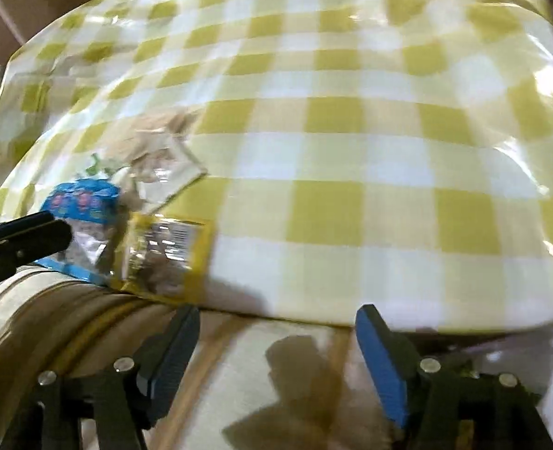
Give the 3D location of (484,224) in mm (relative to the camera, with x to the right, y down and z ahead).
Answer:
(161, -2, 180)

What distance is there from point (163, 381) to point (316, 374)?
3.59 inches

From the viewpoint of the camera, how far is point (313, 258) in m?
0.20

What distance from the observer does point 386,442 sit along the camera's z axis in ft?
0.38

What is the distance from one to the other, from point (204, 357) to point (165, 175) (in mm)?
172

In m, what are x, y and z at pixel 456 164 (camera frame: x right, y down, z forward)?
(0.155, -0.054, 0.210)

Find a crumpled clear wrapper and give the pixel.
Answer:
(163, 154)

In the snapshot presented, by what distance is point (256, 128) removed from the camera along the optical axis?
0.27 meters

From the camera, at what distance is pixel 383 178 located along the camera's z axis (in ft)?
0.71

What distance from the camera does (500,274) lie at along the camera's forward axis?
0.526ft

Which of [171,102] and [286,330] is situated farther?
[171,102]

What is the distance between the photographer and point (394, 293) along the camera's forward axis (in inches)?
6.82

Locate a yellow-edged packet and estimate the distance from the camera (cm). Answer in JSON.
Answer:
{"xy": [170, 255], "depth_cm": 20.7}

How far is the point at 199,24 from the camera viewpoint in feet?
1.34

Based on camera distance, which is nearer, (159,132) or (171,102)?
(159,132)

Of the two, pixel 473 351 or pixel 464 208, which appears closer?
pixel 473 351

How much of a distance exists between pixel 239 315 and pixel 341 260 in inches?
3.13

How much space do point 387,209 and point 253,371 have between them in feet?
0.48

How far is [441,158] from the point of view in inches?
8.48
